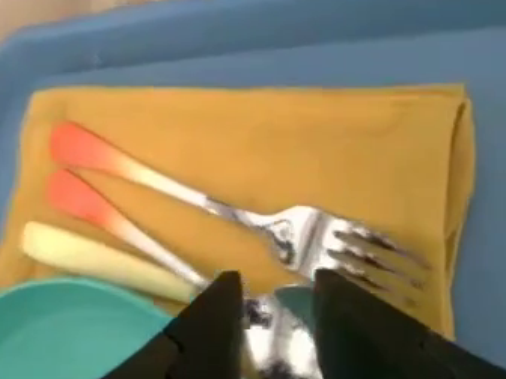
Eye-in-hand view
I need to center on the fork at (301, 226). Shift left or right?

Right

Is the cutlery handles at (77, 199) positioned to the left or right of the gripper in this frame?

Left

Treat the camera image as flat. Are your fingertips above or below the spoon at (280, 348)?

Above

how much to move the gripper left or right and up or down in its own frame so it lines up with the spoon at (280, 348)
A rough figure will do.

1 cm right, then 5 cm down

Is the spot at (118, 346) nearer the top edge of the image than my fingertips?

Nope

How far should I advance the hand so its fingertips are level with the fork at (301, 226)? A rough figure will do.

7 cm

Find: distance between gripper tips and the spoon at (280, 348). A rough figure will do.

6 cm

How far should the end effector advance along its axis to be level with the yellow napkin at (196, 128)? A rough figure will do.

11 cm

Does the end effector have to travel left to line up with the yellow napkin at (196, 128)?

Yep

